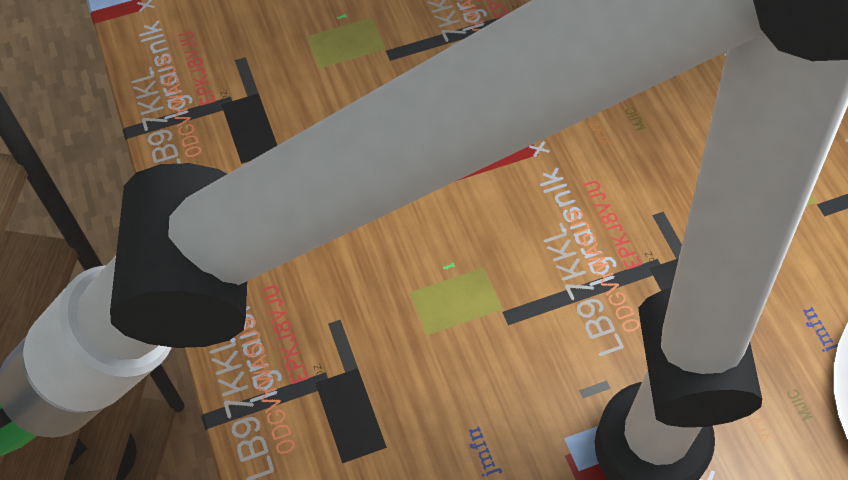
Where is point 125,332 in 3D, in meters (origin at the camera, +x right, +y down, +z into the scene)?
(-0.131, 0.041, 0.468)

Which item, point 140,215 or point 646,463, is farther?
point 646,463

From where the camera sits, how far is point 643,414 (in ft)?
2.13

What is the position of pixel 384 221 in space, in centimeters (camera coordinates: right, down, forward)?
(-3.1, -1.4, 82.8)

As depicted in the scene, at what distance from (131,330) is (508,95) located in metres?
0.21

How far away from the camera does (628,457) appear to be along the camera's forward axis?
69.6cm

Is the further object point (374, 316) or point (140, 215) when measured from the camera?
point (374, 316)

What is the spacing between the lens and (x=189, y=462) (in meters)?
1.57

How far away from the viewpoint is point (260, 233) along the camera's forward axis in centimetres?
42.3

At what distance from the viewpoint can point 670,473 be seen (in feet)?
2.27

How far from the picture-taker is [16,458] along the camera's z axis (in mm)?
1223

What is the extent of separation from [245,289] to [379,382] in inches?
12.21

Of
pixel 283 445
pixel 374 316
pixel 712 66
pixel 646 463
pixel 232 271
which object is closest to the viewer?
pixel 232 271

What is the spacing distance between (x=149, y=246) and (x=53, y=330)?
0.328 feet

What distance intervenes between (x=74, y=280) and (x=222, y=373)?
26.0 centimetres

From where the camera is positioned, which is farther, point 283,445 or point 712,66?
point 712,66

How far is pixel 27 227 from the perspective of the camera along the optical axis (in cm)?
177.8

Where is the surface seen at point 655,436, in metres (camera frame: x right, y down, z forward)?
(0.142, 0.121, 0.655)

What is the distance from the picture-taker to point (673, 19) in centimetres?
32.0

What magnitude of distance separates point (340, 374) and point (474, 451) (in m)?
0.11

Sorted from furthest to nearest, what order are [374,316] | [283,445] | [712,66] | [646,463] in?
[712,66]
[374,316]
[283,445]
[646,463]

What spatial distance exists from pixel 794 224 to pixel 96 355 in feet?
1.05

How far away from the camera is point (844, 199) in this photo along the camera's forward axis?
831 mm
